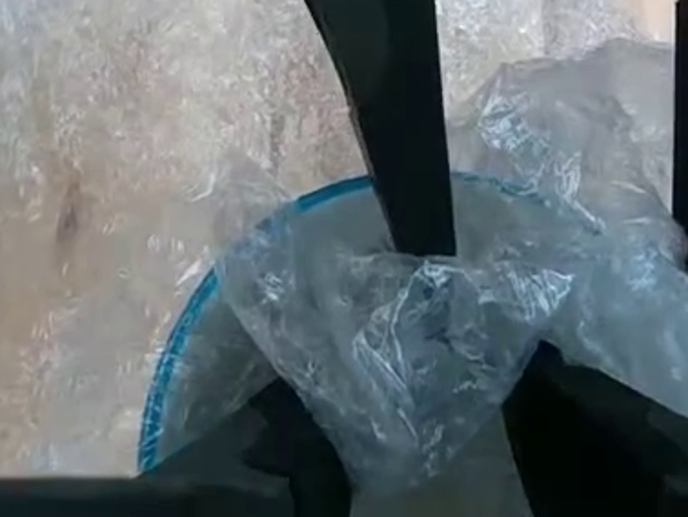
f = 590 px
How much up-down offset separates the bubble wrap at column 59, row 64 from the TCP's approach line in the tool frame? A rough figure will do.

up by 5 centimetres

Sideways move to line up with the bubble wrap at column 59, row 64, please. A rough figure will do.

left by 12 centimetres

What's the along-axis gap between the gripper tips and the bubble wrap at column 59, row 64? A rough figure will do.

about 12 centimetres

